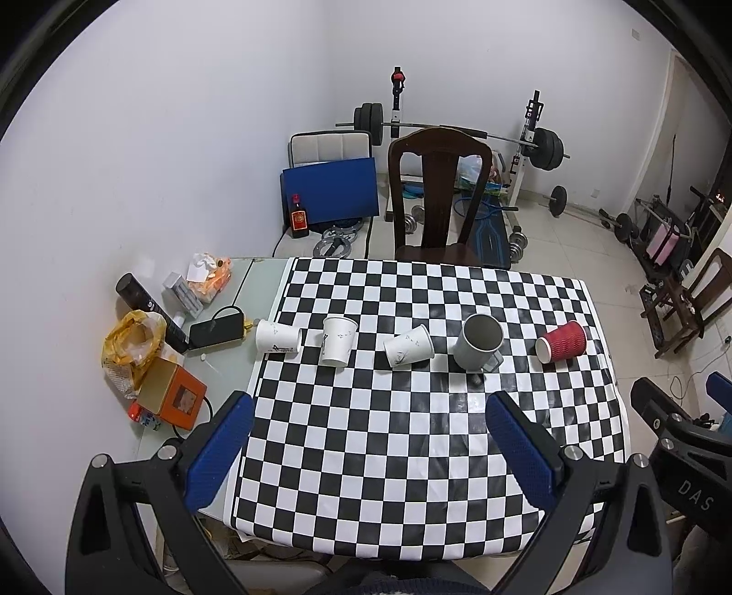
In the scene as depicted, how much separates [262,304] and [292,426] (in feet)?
1.037

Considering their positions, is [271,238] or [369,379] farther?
[271,238]

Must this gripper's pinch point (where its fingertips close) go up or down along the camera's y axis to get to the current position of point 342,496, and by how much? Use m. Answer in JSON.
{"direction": "down", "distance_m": 0.293}

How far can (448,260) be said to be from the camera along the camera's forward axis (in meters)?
1.188

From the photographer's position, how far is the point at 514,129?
5.438 ft

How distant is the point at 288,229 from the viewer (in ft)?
4.237

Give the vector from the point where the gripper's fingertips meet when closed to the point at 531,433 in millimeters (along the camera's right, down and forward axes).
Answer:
(59, 10, -49)

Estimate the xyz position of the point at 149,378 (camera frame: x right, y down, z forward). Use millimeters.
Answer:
(-436, 137, 422)

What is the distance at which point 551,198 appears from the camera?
2043 millimetres

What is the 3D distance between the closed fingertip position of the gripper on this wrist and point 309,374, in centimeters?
45.1

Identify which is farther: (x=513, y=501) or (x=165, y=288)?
(x=165, y=288)

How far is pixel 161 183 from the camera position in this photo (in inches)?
18.59

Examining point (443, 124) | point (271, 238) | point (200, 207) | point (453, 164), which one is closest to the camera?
point (200, 207)

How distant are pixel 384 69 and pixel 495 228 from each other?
54.72 inches

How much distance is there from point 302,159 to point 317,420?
3.917 ft

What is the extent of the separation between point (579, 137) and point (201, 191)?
105.11 inches

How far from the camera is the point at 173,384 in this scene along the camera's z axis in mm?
428

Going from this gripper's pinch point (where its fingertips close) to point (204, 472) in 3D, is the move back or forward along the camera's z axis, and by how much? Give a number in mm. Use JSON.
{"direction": "back", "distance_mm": 61}

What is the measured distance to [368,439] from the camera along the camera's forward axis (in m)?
0.477

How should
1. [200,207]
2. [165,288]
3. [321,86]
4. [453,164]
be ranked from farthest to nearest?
1. [321,86]
2. [453,164]
3. [200,207]
4. [165,288]

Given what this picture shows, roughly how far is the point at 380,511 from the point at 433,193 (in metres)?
1.058

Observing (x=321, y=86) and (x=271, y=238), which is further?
(x=321, y=86)

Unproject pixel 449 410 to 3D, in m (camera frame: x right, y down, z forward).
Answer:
(0.155, 0.193, 0.500)

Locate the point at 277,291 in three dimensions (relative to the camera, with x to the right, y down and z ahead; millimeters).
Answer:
(-229, -46, 686)

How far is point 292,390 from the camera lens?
0.535 metres

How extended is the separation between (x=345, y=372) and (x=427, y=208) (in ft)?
2.637

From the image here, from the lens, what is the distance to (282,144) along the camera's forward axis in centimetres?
106.8
